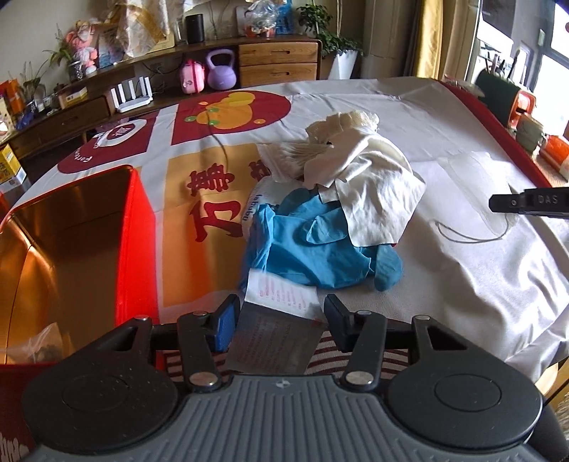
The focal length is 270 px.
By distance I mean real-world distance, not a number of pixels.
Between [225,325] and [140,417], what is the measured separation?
0.225 feet

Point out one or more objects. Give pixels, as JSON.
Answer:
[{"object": "black bar", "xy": [530, 204]}, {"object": "white packet", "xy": [254, 205]}]

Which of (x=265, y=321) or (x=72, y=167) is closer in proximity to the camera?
(x=265, y=321)

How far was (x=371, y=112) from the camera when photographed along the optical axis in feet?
1.480

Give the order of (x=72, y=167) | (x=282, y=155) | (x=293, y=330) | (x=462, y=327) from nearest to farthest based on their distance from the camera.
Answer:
(x=293, y=330) → (x=462, y=327) → (x=282, y=155) → (x=72, y=167)

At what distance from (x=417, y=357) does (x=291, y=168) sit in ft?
0.792

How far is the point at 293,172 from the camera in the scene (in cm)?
27.5

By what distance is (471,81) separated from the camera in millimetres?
1313

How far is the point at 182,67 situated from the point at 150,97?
0.955 ft

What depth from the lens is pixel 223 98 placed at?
0.485 meters

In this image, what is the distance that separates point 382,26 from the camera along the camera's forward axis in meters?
1.285

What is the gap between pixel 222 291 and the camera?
0.646 ft

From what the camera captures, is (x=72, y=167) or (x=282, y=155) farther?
(x=72, y=167)

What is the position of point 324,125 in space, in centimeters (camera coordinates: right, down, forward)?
(5.4, -14.1, 31.4)

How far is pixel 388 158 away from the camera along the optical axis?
0.801ft

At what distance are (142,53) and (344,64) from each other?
1350 mm

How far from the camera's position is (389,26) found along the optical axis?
1.258 meters

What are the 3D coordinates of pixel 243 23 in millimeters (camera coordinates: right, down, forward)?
(-261, -1439, 1353)
